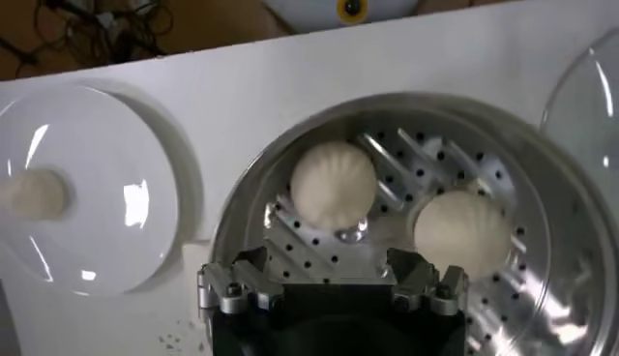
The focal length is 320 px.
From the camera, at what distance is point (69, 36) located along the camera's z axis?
4.376 feet

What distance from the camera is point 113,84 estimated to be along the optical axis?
45.7cm

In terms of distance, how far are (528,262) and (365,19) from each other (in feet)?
2.52

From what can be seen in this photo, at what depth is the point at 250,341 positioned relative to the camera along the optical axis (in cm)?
12.4

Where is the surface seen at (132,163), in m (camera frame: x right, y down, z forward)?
(-0.270, -0.023, 0.469)

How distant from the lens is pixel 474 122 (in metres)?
0.26

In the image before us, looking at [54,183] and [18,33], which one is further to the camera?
[18,33]

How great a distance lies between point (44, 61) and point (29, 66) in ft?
0.24

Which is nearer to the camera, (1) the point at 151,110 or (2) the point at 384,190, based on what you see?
(2) the point at 384,190

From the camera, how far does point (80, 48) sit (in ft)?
4.37

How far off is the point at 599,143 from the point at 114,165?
66.4 centimetres

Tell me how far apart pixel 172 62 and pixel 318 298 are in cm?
41.4

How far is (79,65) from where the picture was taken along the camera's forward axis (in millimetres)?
1347

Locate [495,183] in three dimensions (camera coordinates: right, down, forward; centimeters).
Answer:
(16.2, 0.3, 27.9)

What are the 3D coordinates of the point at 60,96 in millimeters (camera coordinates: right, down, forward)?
(-367, -121, 456)

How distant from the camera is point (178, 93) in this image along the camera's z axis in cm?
44.8

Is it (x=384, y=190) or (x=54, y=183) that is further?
(x=54, y=183)

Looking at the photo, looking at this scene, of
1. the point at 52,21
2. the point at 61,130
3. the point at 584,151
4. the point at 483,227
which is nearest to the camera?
the point at 483,227

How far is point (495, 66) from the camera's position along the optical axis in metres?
0.40

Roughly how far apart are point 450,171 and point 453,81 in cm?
18.1

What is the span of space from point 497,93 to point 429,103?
255 millimetres

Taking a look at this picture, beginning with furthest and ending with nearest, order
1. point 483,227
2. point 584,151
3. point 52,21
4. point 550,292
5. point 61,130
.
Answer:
1. point 52,21
2. point 61,130
3. point 584,151
4. point 550,292
5. point 483,227

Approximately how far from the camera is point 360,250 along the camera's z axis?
0.30 metres
